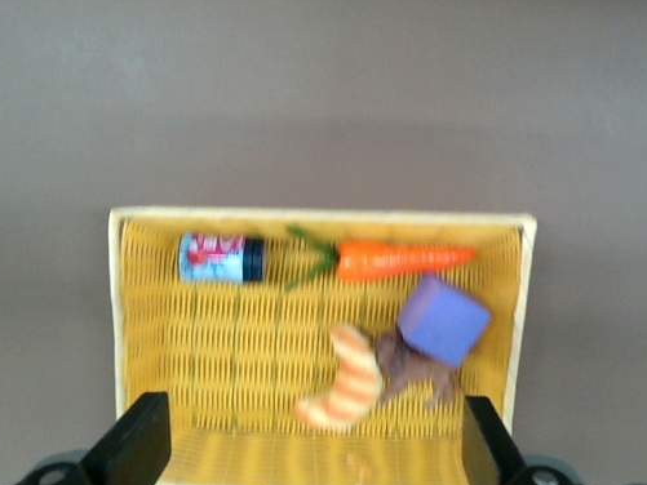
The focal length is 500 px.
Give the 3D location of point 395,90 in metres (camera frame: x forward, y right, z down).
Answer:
(0.493, 0.073, -0.153)

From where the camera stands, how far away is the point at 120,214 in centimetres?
45.9

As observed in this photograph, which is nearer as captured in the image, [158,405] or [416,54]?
[158,405]

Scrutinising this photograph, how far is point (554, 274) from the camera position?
0.52 meters

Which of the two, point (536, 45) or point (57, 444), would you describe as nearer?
point (536, 45)

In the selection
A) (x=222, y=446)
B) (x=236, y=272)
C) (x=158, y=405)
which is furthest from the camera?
(x=222, y=446)

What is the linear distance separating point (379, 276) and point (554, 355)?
0.22 metres

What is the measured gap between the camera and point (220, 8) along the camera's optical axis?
0.49m

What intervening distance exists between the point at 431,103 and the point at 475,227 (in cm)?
13.5

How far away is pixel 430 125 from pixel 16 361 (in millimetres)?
507

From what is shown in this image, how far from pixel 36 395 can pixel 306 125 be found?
41.4 cm

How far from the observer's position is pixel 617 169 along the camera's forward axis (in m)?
0.50

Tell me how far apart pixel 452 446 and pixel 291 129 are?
38.2 cm

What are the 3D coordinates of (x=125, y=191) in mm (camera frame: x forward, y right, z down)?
(521, -201, -53)

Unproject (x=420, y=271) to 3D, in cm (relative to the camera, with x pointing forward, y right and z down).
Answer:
(50.4, 9.9, 2.9)

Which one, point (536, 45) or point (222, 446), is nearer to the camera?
point (536, 45)

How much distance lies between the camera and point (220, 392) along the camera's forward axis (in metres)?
0.55

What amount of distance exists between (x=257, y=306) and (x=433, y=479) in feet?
0.84

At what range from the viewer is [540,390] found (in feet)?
1.78

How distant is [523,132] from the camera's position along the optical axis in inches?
19.48

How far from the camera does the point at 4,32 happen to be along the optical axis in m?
0.50

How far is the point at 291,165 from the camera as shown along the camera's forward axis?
0.51 m

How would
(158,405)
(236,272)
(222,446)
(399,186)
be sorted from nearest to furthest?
(158,405) < (236,272) < (399,186) < (222,446)
